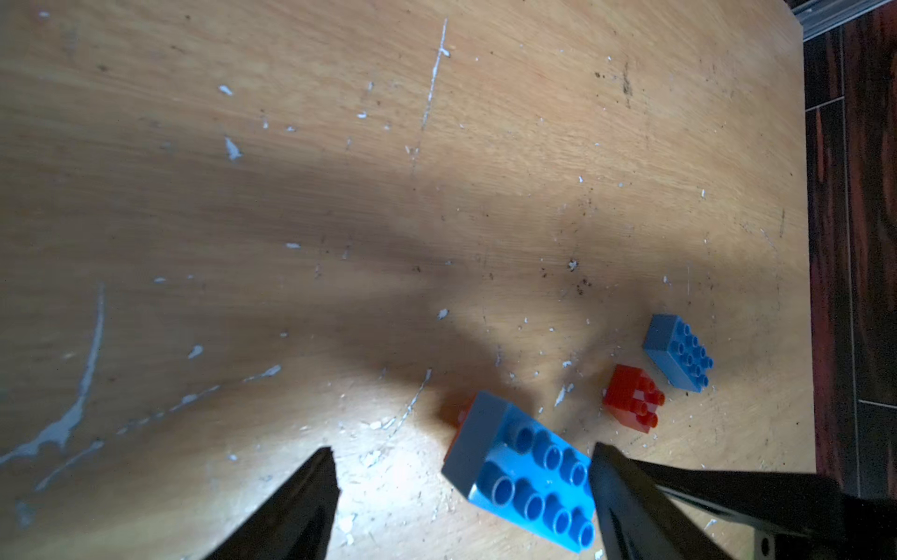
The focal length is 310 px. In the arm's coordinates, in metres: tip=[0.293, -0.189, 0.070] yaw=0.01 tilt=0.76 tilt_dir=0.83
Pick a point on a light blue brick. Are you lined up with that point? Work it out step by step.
Light blue brick: pixel (515, 469)
Spot straight below the gripper: (386, 406)
Offset right in the image ≈ 0.027 m
Offset up in the image ≈ -0.011 m
Image right, in the arm's axes = (cos(yaw), sin(yaw)) = (cos(0.01), sin(0.01)) = (1.000, 0.010)
Image up, in the arm's axes = (-sin(yaw), cos(yaw)) = (-0.010, 1.000)
Move = offset right * image right + offset up * image up = 0.027 * (1.000, 0.010) + (-0.011) * (-0.010, 1.000) = (0.027, -0.011) m
Goal = tip + move = (0.293, -0.189) + (0.027, -0.011) = (0.320, -0.200) m
Length of the move = sqrt(0.027^2 + (-0.011)^2) = 0.029 m
Lined up (within 0.02 m)? 0.029 >= 0.02, so no
